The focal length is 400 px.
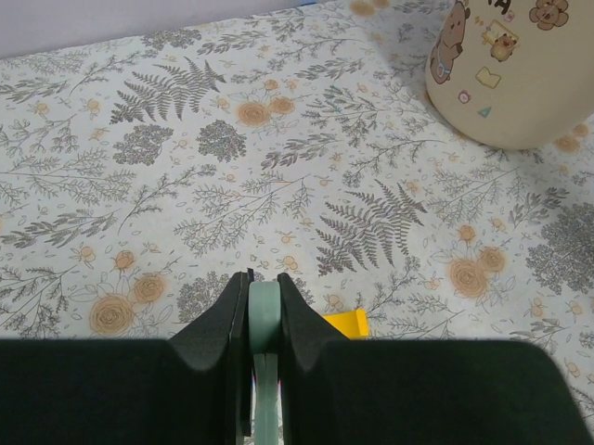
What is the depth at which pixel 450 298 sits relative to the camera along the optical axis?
0.43 meters

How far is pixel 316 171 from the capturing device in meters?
0.47

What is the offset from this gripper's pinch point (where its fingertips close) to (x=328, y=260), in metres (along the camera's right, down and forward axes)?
(0.044, 0.020, 0.274)

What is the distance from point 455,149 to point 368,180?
0.14 metres

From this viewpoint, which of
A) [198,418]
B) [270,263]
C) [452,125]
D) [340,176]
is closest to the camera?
[198,418]

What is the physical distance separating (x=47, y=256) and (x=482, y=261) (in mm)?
455

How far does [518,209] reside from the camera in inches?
19.66

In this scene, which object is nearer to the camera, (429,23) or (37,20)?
(37,20)

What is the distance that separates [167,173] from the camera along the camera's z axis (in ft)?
1.44

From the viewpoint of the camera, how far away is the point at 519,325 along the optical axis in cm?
42.6

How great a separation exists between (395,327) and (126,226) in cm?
29.1

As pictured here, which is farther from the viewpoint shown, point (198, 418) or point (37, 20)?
point (37, 20)

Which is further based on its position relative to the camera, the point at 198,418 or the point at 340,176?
the point at 340,176

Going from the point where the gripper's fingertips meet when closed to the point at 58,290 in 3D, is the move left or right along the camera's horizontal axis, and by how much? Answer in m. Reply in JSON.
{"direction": "left", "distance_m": 0.211}

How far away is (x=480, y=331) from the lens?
41.5 cm

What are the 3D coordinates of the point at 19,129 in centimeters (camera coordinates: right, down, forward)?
(-31.6, -10.6, 43.1)

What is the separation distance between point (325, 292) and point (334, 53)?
1.180 ft

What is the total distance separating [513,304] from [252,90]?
395 millimetres

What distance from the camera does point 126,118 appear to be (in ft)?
1.52

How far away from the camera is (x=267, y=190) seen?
450 mm

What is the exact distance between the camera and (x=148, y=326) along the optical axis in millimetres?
357

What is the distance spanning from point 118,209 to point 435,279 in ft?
1.13

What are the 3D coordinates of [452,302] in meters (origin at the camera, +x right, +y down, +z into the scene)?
(0.161, 0.084, 0.425)

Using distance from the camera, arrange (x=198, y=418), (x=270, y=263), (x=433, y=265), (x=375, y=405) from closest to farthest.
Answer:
(x=375, y=405) < (x=198, y=418) < (x=270, y=263) < (x=433, y=265)

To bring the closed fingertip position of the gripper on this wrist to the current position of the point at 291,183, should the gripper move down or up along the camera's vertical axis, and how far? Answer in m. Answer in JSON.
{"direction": "up", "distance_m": 0.065}

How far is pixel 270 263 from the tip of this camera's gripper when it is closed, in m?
0.26

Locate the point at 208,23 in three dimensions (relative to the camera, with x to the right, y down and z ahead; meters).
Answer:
(-0.128, -0.286, 0.565)
